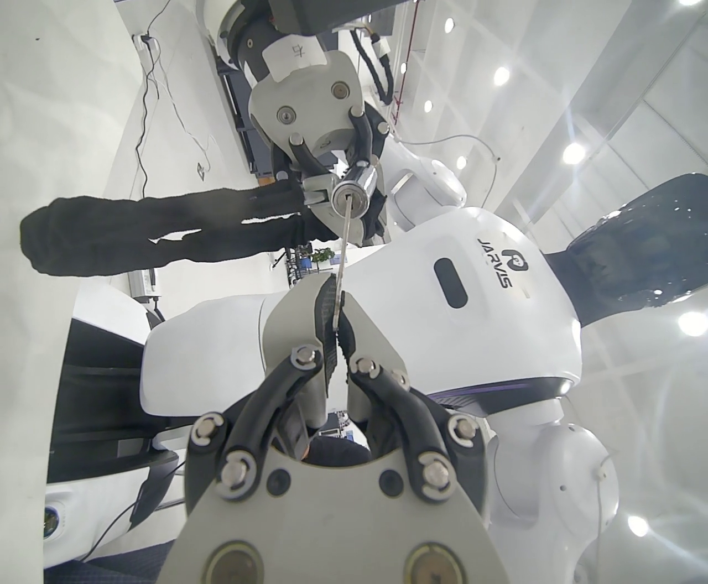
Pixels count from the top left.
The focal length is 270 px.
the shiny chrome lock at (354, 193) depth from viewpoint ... 5 inches
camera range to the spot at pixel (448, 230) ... 14 inches
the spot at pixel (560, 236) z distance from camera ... 129 inches
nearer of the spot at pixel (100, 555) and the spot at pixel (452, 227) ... the spot at pixel (452, 227)
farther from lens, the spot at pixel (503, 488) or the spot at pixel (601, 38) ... the spot at pixel (601, 38)
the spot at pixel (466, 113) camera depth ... 186 inches
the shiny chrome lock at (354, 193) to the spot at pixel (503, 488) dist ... 15 inches
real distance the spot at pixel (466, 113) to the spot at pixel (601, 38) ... 94 inches
